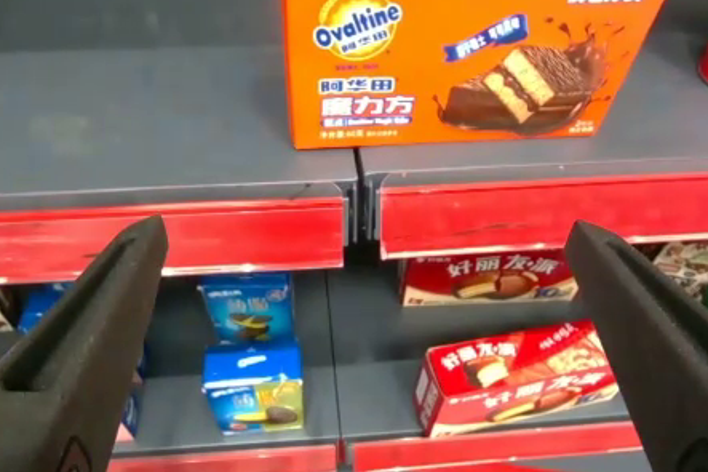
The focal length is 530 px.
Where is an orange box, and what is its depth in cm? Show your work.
Position in the image: (480, 28)
Endpoints: (285, 56), (635, 56)
Apparent size = 635 - 285 = 350 px
True size: about 17.5 cm
Depth = focal length * true size / apparent size = 530 * 17.5 / 350 = 26.5 cm
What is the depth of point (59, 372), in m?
0.080
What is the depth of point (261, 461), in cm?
55.9
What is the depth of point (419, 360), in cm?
61.5
